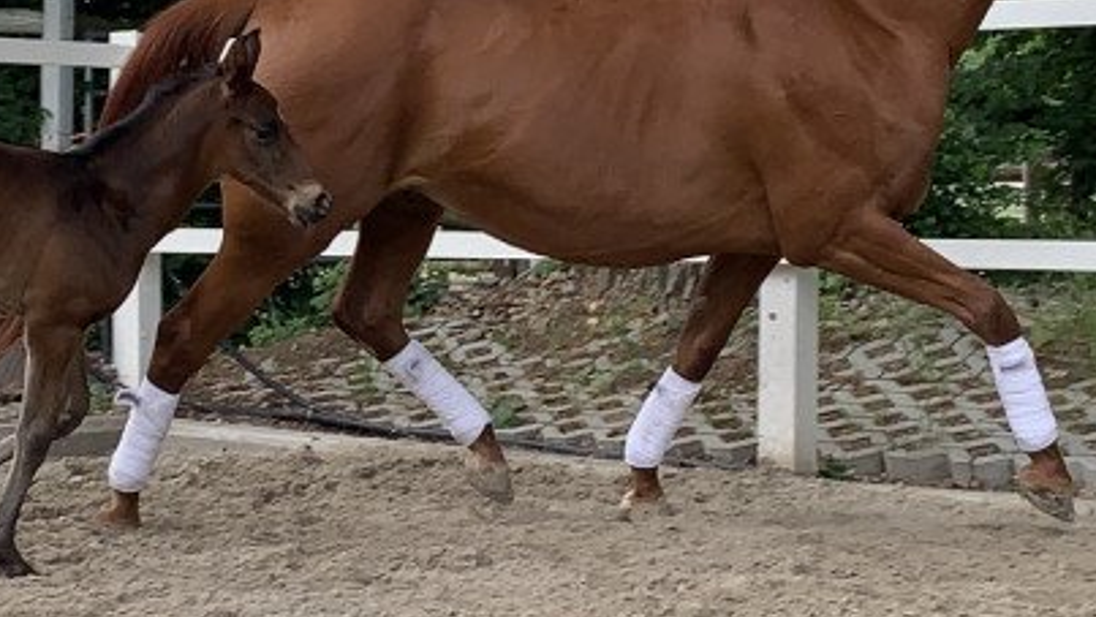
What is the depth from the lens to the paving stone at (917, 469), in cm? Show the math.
Edge pixels: (885, 469), (951, 467)
True span parallel to the image plane ≈ 21.8 cm
Span in pixels = sqrt((951 - 885)^2 + (469 - 467)^2) = 66 px
Focal length ≈ 1990 px
Depth = focal length * true span / span in pixels = 1990 * 21.8 / 66 = 657.3 cm
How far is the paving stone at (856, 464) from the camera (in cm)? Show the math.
Edge pixels: (820, 466), (884, 462)
True span parallel to the image plane ≈ 21.8 cm
Span in pixels = sqrt((884 - 820)^2 + (466 - 462)^2) = 64 px
Depth = focal length * true span / span in pixels = 1990 * 21.8 / 64 = 677.8 cm
